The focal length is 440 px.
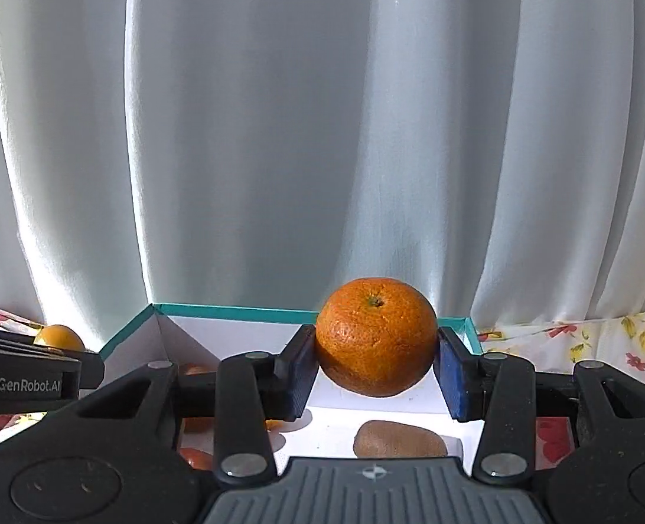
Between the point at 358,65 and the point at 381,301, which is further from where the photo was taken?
the point at 358,65

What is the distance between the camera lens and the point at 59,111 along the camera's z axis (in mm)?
353

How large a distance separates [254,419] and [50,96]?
41.2cm

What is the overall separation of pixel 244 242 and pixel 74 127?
20.8 cm

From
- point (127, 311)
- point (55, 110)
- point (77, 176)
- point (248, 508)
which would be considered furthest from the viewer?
point (127, 311)

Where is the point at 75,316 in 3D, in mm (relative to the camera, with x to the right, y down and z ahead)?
(-292, 68, 458)

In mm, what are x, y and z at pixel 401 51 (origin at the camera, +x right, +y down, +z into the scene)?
(65, -179, 341)

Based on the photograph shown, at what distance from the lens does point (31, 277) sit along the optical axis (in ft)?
1.557

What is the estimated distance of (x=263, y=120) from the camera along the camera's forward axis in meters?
0.373

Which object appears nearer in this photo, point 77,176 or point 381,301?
point 381,301

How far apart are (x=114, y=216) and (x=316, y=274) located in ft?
0.712

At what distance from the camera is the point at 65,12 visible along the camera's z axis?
1.022 ft

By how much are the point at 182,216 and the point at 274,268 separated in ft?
0.351

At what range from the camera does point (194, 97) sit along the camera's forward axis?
0.351 metres

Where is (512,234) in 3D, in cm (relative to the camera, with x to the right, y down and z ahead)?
(19.2, -2.6, 41.6)

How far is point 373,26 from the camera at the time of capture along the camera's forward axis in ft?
1.110

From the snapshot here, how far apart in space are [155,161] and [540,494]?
15.04 inches

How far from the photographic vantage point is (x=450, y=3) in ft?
1.018

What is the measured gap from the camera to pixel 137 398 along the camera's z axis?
0.268 ft

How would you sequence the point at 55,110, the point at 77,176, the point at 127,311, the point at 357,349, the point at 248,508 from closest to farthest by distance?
the point at 248,508
the point at 357,349
the point at 55,110
the point at 77,176
the point at 127,311

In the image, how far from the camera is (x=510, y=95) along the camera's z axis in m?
0.353

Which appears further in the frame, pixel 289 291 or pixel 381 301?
pixel 289 291

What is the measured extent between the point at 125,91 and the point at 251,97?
0.114 metres
